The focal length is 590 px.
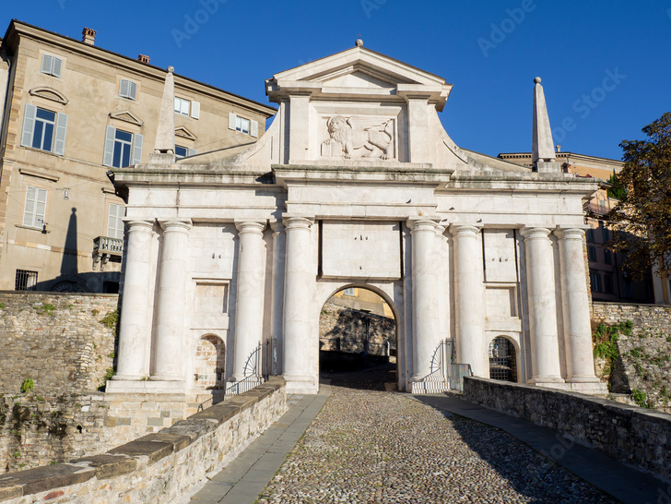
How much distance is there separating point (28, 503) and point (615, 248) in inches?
1202

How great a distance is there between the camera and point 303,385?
792 inches

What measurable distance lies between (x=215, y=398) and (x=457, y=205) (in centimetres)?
1171

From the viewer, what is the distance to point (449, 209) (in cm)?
2278

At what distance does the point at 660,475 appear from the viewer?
7.43m

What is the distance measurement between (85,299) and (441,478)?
1772cm

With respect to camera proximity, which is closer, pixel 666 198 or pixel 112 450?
pixel 112 450

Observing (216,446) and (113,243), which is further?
(113,243)

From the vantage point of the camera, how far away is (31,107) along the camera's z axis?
93.5 ft

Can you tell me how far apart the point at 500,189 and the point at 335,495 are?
17779 mm

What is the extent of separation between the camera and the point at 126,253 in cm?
2213

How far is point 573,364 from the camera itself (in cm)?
2173

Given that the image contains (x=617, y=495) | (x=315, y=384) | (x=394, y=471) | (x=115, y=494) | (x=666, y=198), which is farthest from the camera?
(x=666, y=198)

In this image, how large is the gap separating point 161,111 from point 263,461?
17619 mm

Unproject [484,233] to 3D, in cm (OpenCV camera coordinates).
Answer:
(585, -75, 2333)

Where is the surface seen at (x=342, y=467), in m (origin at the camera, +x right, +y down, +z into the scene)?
(0.10, 3.11, 8.53)

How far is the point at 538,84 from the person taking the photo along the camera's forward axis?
24046mm

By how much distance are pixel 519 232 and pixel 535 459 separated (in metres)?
15.2

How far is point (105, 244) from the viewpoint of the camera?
1146 inches

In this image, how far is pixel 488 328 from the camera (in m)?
22.7

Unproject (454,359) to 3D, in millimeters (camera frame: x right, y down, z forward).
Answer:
(4257, 3837, 21177)

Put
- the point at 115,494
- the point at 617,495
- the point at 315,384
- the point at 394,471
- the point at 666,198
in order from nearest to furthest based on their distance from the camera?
the point at 115,494 → the point at 617,495 → the point at 394,471 → the point at 315,384 → the point at 666,198

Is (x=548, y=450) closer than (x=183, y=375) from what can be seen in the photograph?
Yes
